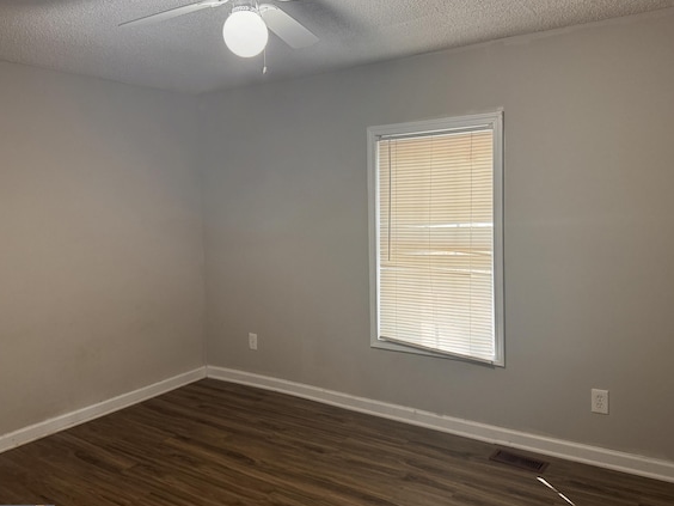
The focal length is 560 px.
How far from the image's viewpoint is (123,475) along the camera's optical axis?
301 centimetres

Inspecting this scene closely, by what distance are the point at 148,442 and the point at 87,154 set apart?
6.32 feet

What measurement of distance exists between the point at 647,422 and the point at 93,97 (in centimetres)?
391

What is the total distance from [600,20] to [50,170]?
335 centimetres

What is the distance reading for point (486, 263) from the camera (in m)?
3.26

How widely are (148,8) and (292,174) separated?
168cm

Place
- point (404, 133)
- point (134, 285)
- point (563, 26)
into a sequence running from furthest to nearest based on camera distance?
point (134, 285), point (404, 133), point (563, 26)

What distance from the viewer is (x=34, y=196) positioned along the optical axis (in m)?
3.51

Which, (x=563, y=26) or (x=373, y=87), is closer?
(x=563, y=26)

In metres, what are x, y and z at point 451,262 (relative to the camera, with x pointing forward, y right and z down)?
(3.39, 0.70, 0.06)

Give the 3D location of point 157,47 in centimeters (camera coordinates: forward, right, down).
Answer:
(315, -101, -116)

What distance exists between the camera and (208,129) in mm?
4521

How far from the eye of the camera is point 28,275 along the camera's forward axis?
350 centimetres

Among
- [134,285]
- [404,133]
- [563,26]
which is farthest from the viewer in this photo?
[134,285]

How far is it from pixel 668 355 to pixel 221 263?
3172mm

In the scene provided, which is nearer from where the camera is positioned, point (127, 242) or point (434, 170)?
point (434, 170)

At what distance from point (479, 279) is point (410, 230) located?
546mm

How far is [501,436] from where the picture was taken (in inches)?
129

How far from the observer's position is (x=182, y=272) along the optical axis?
4.47m

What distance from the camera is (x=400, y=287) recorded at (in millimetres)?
3612

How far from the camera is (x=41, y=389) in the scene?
11.7 ft

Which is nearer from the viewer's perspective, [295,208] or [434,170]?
[434,170]

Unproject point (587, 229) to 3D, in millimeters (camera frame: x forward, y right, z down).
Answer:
(2932, 1336, -128)
